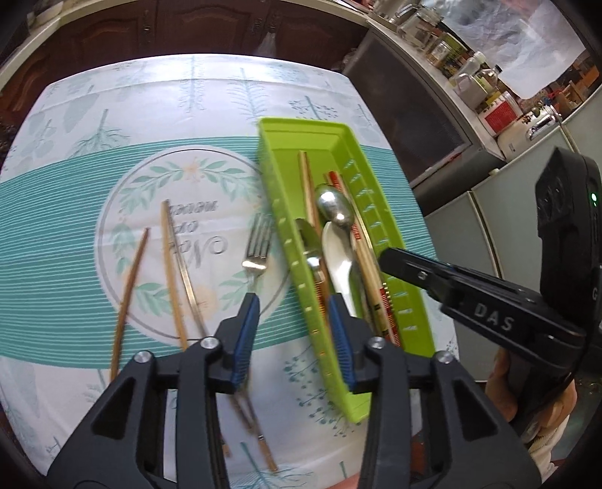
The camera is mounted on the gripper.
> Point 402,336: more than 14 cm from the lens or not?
Yep
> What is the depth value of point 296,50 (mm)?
654 mm
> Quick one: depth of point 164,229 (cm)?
18.9 cm
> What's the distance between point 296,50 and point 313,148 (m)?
0.684 m
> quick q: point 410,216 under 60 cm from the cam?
Yep
